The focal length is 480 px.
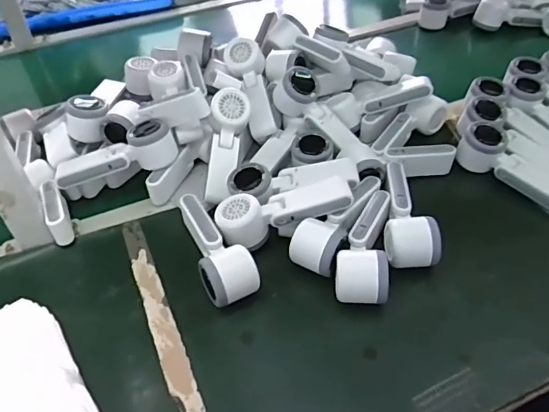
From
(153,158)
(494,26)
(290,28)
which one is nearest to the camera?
(153,158)

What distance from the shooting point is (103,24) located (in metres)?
1.172

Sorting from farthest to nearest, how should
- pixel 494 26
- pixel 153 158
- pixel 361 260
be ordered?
pixel 494 26, pixel 153 158, pixel 361 260

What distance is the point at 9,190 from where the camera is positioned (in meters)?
0.555

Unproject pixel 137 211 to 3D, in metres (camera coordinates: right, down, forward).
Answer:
(-0.192, 0.008, 0.664)

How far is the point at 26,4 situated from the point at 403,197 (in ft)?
3.495

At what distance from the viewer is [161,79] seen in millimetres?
738

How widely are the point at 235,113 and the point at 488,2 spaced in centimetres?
65.7

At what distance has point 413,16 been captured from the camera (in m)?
1.050

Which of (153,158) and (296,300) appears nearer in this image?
(296,300)

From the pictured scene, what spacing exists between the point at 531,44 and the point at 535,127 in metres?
0.394

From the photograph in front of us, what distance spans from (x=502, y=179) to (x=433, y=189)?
0.091 metres

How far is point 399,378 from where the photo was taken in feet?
1.587

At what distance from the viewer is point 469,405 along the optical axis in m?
0.452

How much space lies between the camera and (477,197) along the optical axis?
0.682 meters

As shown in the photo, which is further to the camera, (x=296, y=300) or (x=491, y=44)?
(x=491, y=44)

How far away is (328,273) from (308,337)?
0.244ft

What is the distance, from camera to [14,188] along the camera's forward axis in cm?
56.0

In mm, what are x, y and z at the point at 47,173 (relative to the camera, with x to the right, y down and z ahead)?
(-314, -46, 657)

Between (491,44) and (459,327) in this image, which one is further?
(491,44)

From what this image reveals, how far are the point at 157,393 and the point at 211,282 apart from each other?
123 millimetres

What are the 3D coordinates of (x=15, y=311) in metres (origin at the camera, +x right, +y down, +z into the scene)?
(-0.275, 0.112, 0.503)

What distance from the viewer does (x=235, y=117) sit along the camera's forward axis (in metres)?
0.666
